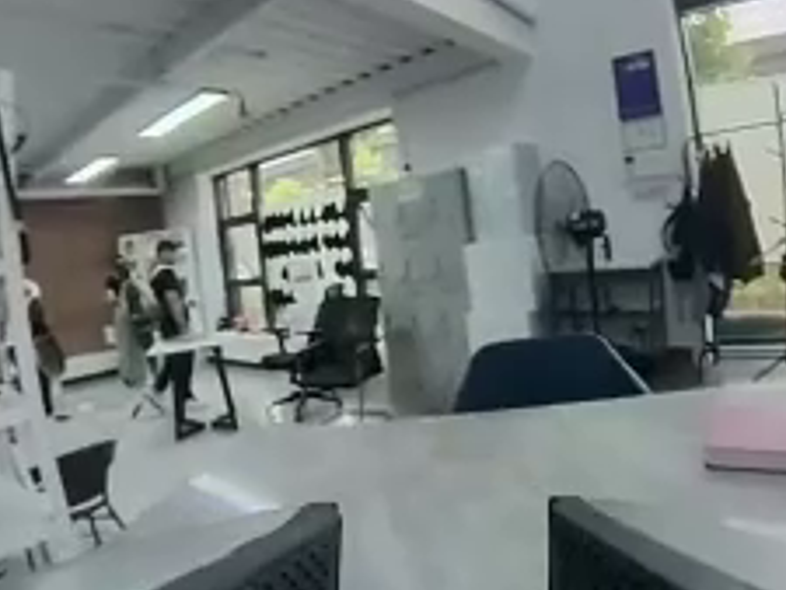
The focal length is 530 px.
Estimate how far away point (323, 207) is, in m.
5.27
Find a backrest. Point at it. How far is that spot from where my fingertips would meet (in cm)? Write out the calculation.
Where the fingertips would meet: at (476, 486), depth ≈ 11.0 cm
Backrest: at (529, 371), depth ≈ 110.9 cm
Forward = object depth − fingertip depth = 110.9 − 11.0 = 99.9 cm
Right of the fingertips ≈ 18.3 cm
Down from the fingertips ≈ 22.1 cm
Total distance = √(forward² + right² + down²) = √(99.9² + 18.3² + 22.1²) = 103.9 cm
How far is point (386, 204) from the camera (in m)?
4.33
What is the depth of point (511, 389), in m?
1.09
